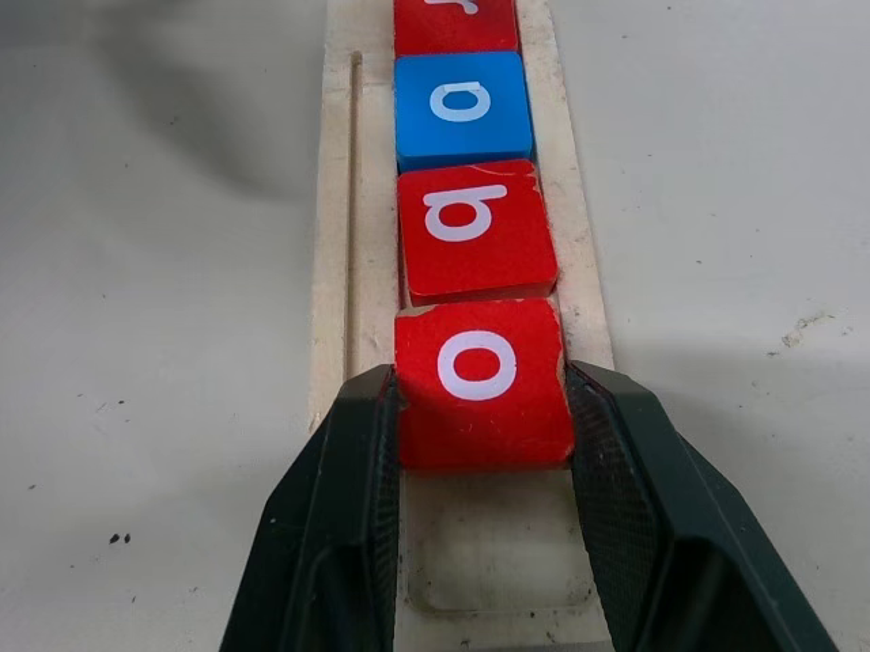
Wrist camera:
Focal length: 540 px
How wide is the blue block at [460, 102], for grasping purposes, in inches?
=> 1.2
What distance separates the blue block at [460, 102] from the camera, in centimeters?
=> 12.3
